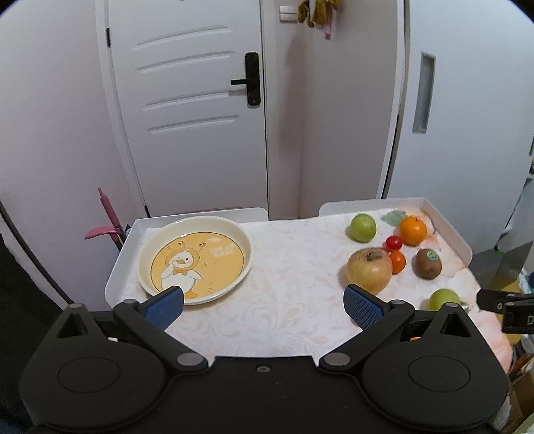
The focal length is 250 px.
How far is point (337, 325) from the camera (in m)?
0.317
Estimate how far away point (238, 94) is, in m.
1.084
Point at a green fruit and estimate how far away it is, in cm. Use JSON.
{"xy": [363, 228], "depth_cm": 42.7}
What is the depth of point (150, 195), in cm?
137.0
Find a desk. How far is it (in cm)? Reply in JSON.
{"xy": [286, 267], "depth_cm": 40.8}
